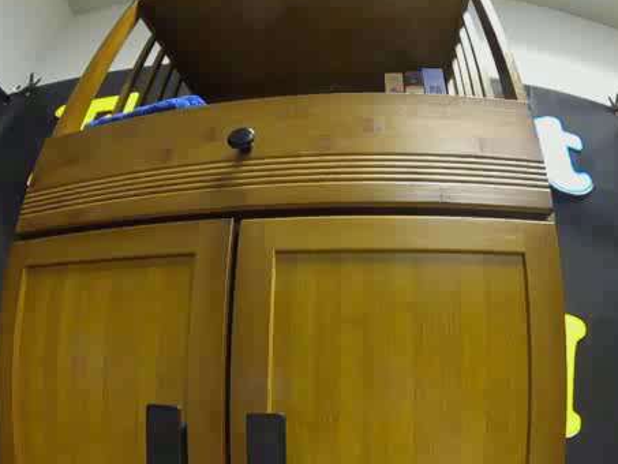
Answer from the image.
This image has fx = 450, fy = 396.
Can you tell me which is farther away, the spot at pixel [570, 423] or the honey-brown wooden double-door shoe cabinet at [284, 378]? spot at pixel [570, 423]
